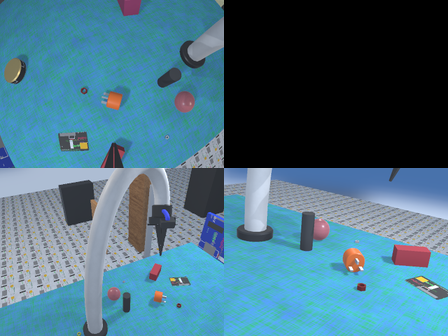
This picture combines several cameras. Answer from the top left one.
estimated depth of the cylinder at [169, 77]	26.2 cm.
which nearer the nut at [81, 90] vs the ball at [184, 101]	The ball.
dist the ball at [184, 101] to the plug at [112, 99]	17.5 cm.
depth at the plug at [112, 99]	29.6 cm.
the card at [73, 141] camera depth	32.1 cm.
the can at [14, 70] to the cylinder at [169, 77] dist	43.8 cm.
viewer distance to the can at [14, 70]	33.5 cm.
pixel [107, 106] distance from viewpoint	30.3 cm.
